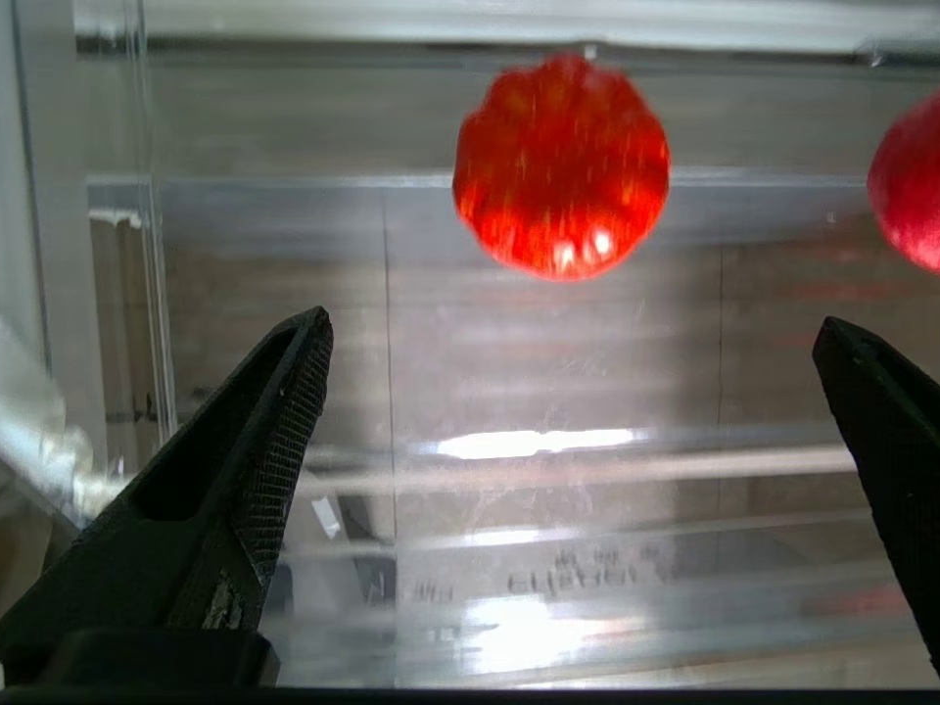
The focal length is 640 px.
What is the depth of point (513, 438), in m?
0.358
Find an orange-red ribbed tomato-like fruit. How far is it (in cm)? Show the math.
Pixel: (564, 155)
Endpoints: (520, 270), (601, 68)
Span in the image = sqrt((601 - 520)^2 + (270 - 68)^2) = 218 px
Physical span ≈ 7.1 cm
Depth = focal length * physical span / span in the image = 640 * 7.1 / 218 = 20.8 cm
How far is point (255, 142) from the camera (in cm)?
33.0
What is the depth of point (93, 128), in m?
0.319
